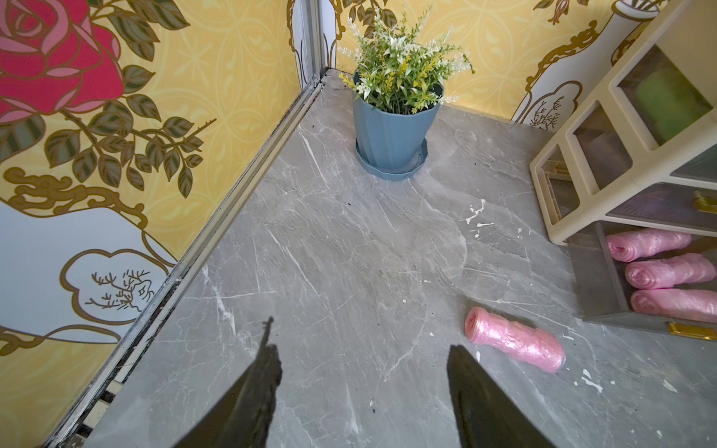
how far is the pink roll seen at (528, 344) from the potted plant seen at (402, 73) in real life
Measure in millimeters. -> Best guess: 334 millimeters.
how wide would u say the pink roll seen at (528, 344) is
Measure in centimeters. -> Looks like 3.7 centimeters.
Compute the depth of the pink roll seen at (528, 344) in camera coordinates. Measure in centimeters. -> Somewhere near 28.9 centimeters.
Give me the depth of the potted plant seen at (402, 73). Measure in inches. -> It's roughly 12.0 inches from the lens.
